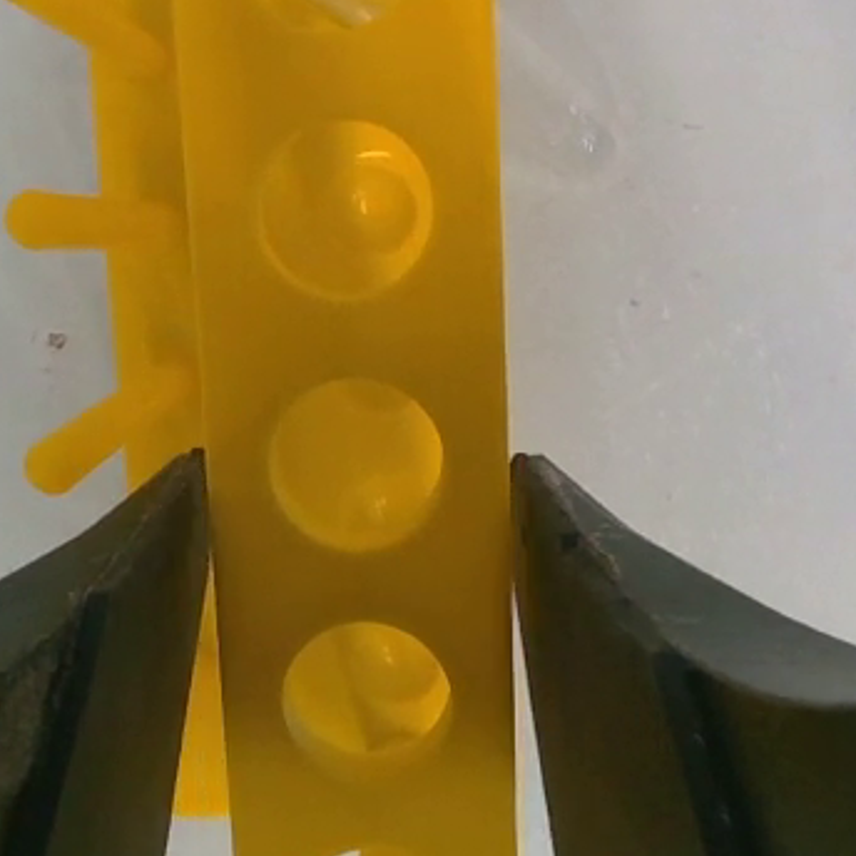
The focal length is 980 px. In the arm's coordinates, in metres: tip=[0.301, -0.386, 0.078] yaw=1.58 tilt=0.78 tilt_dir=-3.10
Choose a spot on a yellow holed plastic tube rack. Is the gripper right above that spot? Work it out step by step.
Yellow holed plastic tube rack: at (307, 304)
Going straight down, the gripper lands at: (357, 476)
Error right in the image ≈ -0.005 m
Error up in the image ≈ 0.027 m
Image right, in the arm's axes = (cos(yaw), sin(yaw)) = (cos(1.58), sin(1.58)) = (-0.009, 1.000)
Image up, in the arm's axes = (-sin(yaw), cos(yaw)) = (-1.000, -0.009)
Move = error right × image right + error up × image up = -0.005 × (-0.009, 1.000) + 0.027 × (-1.000, -0.009) = (-0.027, -0.005) m
Goal = tip + move = (0.301, -0.386) + (-0.027, -0.005) = (0.274, -0.391) m
Distance to move = √((-0.027)² + (-0.005)²) = 0.027 m
Lined up (within 0.02 m)? 0.027 ≥ 0.02, so no
